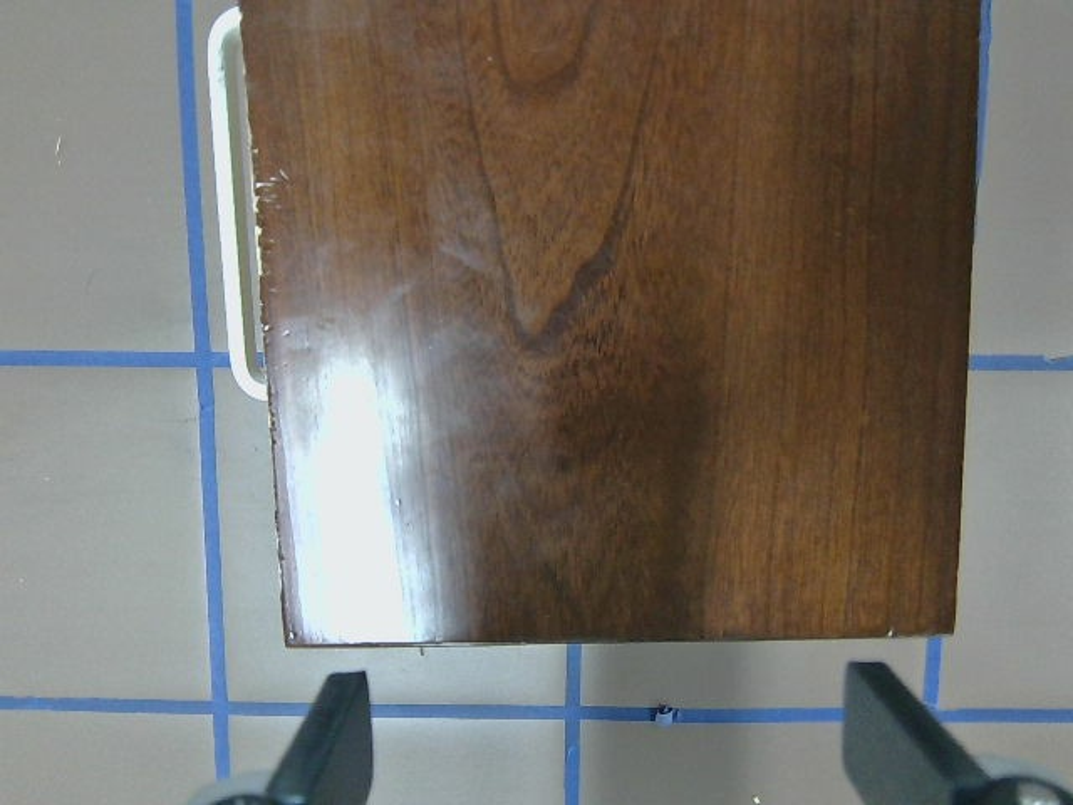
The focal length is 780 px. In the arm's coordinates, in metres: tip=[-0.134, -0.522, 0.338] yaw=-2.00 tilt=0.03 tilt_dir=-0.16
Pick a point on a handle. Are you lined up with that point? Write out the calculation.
Handle: pixel (225, 42)
Where the gripper would land: (579, 528)
Offset right in the picture ~ -0.143 m
Offset up in the picture ~ 0.196 m
Picture right, in the arm's axes = (cos(yaw), sin(yaw)) = (cos(-2.00), sin(-2.00)) = (-0.416, -0.909)
Picture up, in the arm's axes = (-sin(yaw), cos(yaw)) = (0.909, -0.416)
Move = offset right * picture right + offset up * picture up = -0.143 * (-0.416, -0.909) + 0.196 * (0.909, -0.416) = (0.238, 0.048) m
Goal = tip + move = (-0.134, -0.522) + (0.238, 0.048) = (0.104, -0.474) m
Distance to move = sqrt(0.238**2 + 0.048**2) = 0.243 m
Lined up (within 0.02 m)? 0.243 >= 0.02, so no
